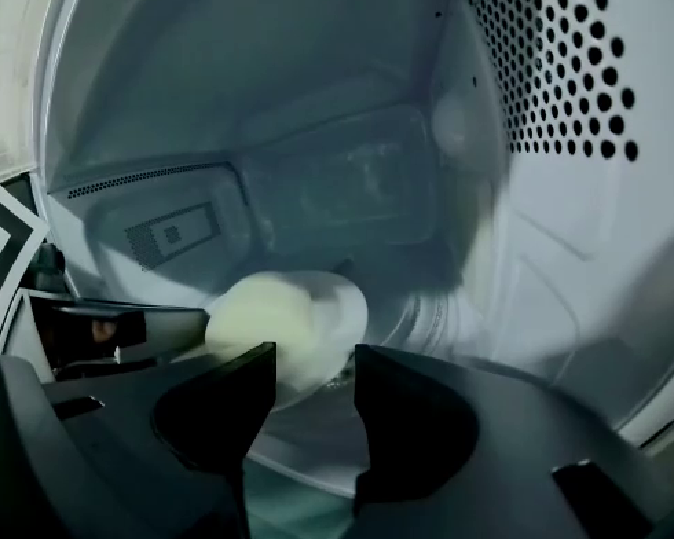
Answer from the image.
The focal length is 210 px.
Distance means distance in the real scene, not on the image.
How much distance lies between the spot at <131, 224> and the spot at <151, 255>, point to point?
I'd say 4.3 cm.
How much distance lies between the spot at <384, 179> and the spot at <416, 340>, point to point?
I'd say 18.9 cm.
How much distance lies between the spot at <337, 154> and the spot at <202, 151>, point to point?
I'd say 17.2 cm.
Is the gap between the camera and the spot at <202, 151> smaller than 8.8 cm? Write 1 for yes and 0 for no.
0
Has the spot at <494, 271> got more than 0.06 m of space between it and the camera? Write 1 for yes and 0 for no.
1
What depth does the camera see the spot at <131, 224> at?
Close to 16.1 cm.
